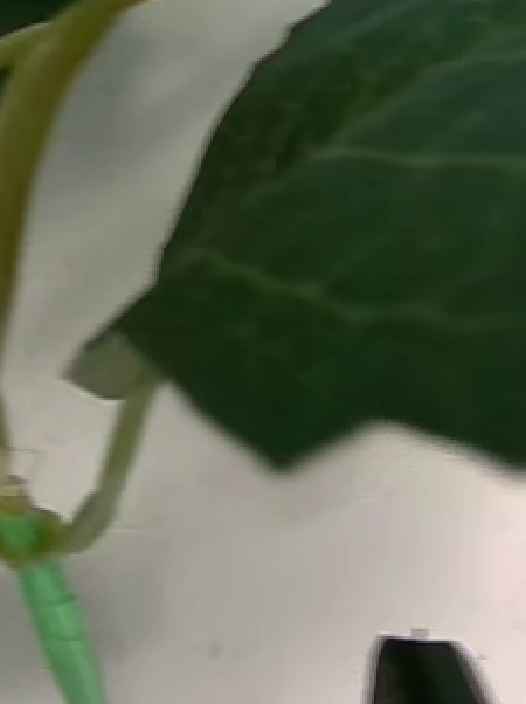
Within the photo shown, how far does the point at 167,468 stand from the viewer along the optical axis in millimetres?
120

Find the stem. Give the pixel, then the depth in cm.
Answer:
[71,667], 12.4 cm

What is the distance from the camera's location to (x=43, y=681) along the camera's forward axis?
127 mm

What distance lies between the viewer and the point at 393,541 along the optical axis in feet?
0.446

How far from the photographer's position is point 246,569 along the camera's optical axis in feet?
0.427

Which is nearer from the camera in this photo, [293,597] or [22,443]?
[22,443]

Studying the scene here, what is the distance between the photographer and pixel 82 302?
11.2 cm

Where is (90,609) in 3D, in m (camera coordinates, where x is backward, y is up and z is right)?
(-0.125, -0.033, -0.023)

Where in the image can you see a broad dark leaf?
(468,164)

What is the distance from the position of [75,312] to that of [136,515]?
0.028m

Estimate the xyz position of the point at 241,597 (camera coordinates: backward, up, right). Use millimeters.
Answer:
(-132, -33, -3)

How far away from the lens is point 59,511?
11.8cm

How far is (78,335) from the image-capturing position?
111mm

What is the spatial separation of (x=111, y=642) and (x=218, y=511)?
0.023 m

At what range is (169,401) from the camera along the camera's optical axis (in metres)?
0.117
